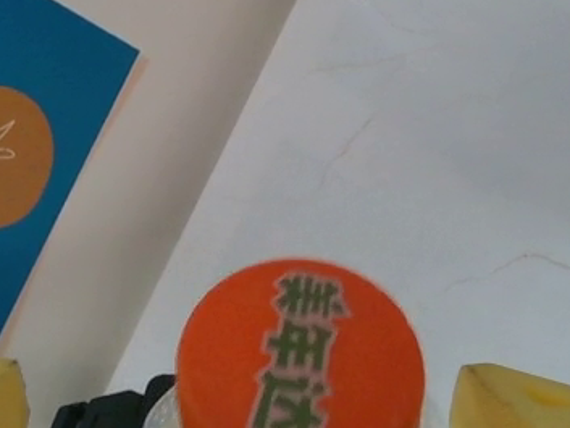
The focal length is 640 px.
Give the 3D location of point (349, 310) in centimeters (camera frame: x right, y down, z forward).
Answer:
(0.8, 1.3, 8.6)

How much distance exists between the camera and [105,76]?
714 millimetres

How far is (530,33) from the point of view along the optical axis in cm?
52.5

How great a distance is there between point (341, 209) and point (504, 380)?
520 millimetres

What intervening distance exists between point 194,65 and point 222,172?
0.468 ft

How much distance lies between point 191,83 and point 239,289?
725 millimetres

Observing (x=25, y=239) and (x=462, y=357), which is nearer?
(x=462, y=357)

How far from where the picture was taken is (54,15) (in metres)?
0.66

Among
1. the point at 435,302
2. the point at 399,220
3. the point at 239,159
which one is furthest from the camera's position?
the point at 239,159

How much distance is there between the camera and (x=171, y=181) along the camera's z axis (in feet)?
2.64

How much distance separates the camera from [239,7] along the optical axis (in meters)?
0.80

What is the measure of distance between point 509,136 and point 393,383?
0.47m

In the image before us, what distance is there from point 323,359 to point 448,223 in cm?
45.7

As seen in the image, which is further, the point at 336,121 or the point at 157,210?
the point at 157,210

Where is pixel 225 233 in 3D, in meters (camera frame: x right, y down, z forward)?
(-0.068, 0.021, 0.713)

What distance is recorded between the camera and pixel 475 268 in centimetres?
49.2

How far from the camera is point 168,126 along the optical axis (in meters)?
0.78

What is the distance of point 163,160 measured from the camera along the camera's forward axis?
0.79 metres

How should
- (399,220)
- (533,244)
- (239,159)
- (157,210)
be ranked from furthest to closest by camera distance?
1. (157,210)
2. (239,159)
3. (399,220)
4. (533,244)

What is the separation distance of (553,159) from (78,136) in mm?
497

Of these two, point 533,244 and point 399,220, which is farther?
point 399,220

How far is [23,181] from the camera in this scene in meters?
0.69

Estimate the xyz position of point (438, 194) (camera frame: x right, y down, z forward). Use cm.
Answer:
(12.6, -1.7, 53.7)
